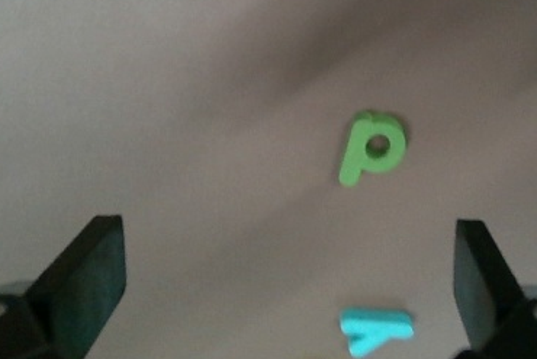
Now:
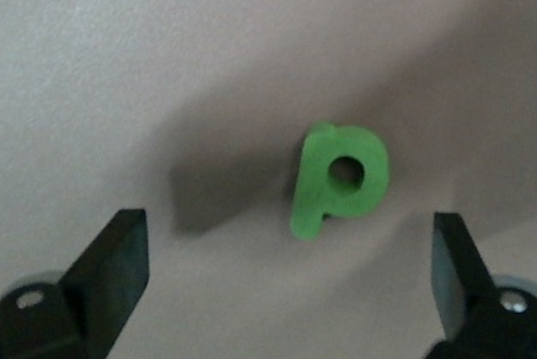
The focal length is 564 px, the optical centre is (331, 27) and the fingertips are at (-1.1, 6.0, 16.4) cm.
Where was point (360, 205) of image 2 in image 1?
[388, 164]
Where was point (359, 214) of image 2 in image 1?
[387, 169]
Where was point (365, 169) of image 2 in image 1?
[390, 142]
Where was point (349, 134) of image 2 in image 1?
[380, 120]
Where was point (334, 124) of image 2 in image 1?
[369, 113]
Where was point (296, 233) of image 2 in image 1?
[342, 182]
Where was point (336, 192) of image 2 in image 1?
[371, 156]
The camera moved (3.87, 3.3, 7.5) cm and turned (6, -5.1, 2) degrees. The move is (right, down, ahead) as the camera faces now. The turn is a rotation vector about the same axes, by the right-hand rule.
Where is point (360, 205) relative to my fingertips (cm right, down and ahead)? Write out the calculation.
In image 1: (388, 164)
Lens distortion: small
Without the rotation = (388, 164) rotated by (-6, 5.1, -2) degrees = (448, 228)
Disparity in x = 448 - 360 = 88 px
Pixels from centre = 448 - 331 = 117 px
Depth = (focal length * move right - pixels from centre * move ahead) / disparity = (564 * 3.87 - 117 * 7.5) / 88 = (2182.68 - 877.5) / 88 = 1305.18 / 88 = 14.8 cm
Right of the camera = (x - centre x) * depth / focal length = (360 - 331) * 14.8 / 564 = 0.8 cm
Down from the camera = (y - centre y) * depth / focal length = (205 - 27) * 14.8 / 564 = 4.7 cm
Offset = (right, down, depth) - fingertips = (0.8, 4.7, 14.8) - (-1.1, 6.0, 16.4) = (1.9, -1.3, -1.6) cm
Between the fingers? maybe
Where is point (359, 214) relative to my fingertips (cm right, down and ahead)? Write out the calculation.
In image 1: (387, 169)
Lens distortion: small
Without the rotation = (387, 169) rotated by (-6, 5.1, -2) degrees = (447, 233)
Disparity in x = 447 - 359 = 88 px
Pixels from centre = 447 - 331 = 116 px
Depth = (focal length * move right - pixels from centre * move ahead) / disparity = (564 * 3.87 - 116 * 7.5) / 88 = (2182.68 - 870) / 88 = 1312.68 / 88 = 14.9 cm
Right of the camera = (x - centre x) * depth / focal length = (359 - 331) * 14.9 / 564 = 0.7 cm
Down from the camera = (y - centre y) * depth / focal length = (214 - 27) * 14.9 / 564 = 4.9 cm
Offset = (right, down, depth) - fingertips = (0.7, 4.9, 14.9) - (-1.1, 6.0, 16.4) = (1.8, -1.1, -1.5) cm
Between the fingers? maybe
